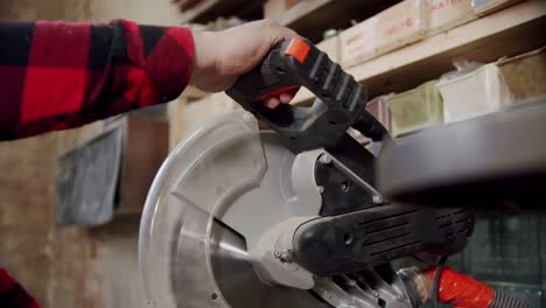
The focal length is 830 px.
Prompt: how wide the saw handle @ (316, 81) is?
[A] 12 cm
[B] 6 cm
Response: [A] 12 cm

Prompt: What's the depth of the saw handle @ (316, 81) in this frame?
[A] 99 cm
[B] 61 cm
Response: [A] 99 cm

